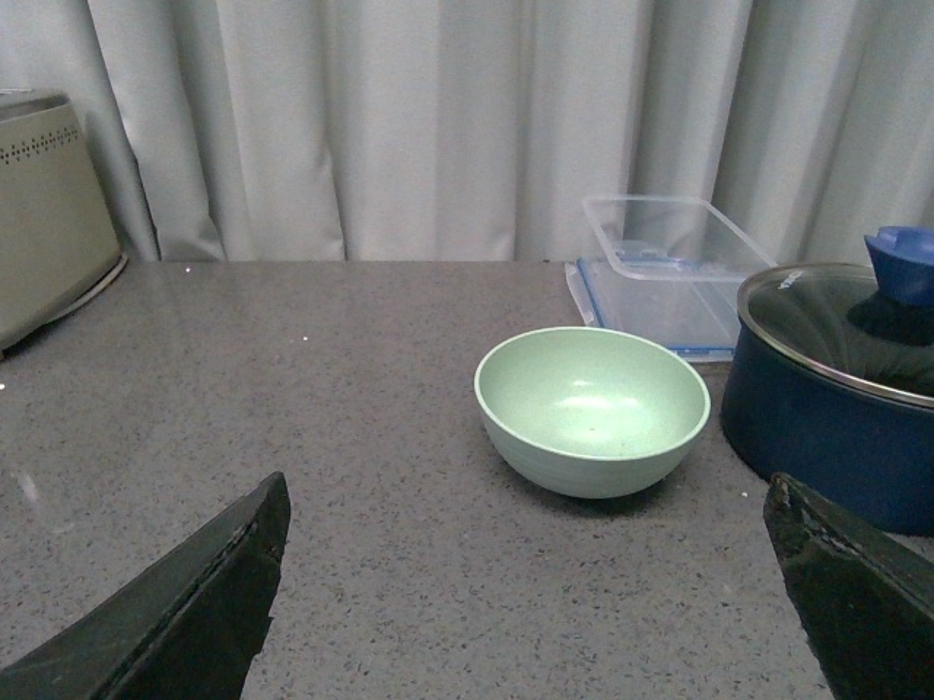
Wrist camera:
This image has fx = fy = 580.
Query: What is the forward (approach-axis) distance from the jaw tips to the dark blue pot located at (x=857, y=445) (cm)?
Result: 16.6 cm.
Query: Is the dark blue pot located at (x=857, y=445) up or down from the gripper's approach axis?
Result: Down.
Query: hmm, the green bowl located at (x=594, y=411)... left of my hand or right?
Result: Right.
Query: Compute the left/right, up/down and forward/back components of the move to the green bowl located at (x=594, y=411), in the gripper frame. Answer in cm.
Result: Right by 7.8 cm, then down by 16.4 cm, then forward by 25.3 cm.
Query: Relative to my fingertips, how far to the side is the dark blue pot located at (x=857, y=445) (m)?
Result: Right by 0.198 m.
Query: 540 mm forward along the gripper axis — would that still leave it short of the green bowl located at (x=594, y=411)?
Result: No.
